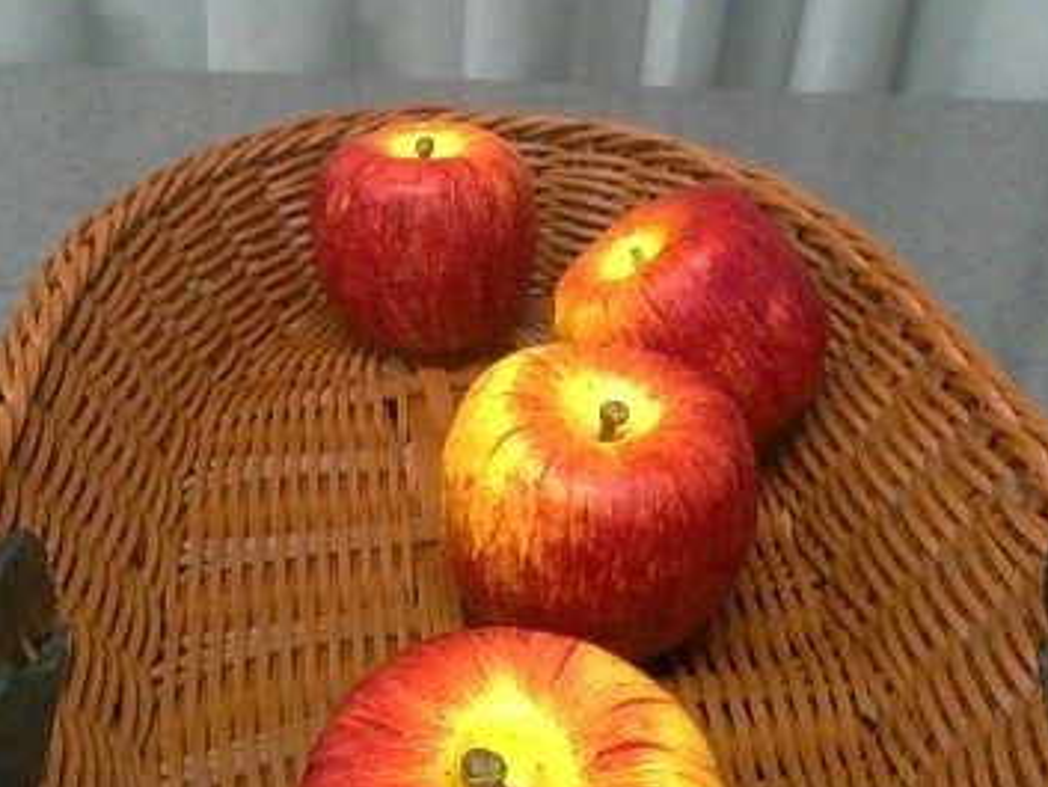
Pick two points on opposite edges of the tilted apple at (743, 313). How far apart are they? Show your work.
Physical span ≈ 6.5 cm
Endpoints: (601, 238), (824, 356)
Apparent span = √((824 - 601)² + (356 - 238)²) = 252 px
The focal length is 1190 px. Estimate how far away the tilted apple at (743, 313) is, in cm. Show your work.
Distance = focal length · physical span / apparent span = 1190 · 6.5 / 252 = 30.7 cm
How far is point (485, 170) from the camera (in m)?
0.35
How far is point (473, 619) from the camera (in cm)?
28.4
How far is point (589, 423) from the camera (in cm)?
25.1
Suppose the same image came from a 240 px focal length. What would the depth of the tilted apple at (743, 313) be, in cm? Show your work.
Distance = focal length · physical span / apparent span = 240 · 6.5 / 252 = 6.2 cm
